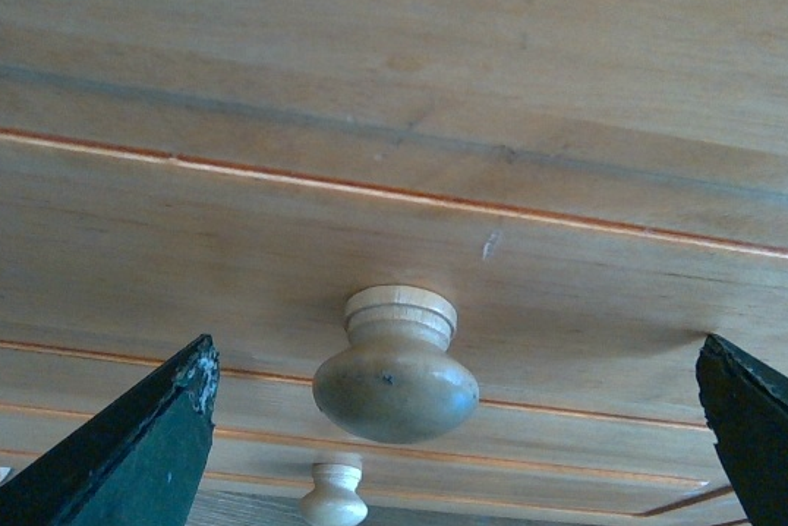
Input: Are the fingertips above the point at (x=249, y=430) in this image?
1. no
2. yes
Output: 2.
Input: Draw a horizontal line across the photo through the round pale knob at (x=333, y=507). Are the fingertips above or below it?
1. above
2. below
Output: 1.
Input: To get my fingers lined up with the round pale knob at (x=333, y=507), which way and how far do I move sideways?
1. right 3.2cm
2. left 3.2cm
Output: 2.
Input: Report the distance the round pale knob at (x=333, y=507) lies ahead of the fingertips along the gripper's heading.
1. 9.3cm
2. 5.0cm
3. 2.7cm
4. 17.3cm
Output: 2.
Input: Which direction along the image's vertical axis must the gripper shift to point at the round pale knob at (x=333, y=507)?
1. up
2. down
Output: 2.
